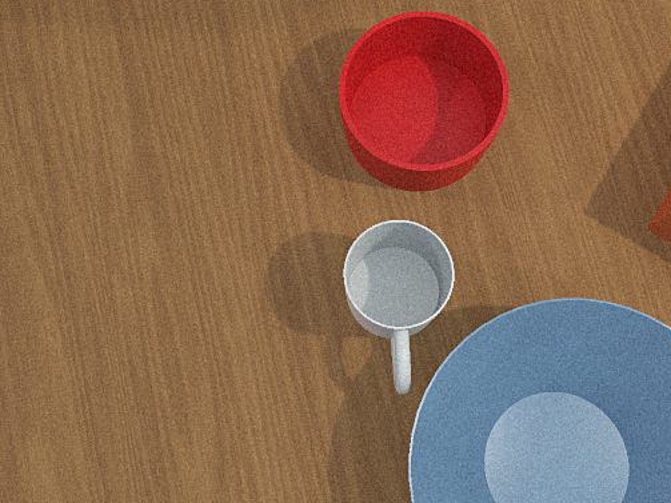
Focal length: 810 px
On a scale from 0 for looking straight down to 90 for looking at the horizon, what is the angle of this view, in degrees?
12
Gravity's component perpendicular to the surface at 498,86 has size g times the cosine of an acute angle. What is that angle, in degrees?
86
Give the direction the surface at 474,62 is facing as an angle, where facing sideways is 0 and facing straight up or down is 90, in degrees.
3
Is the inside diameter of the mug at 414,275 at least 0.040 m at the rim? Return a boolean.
true
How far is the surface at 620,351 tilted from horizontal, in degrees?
50
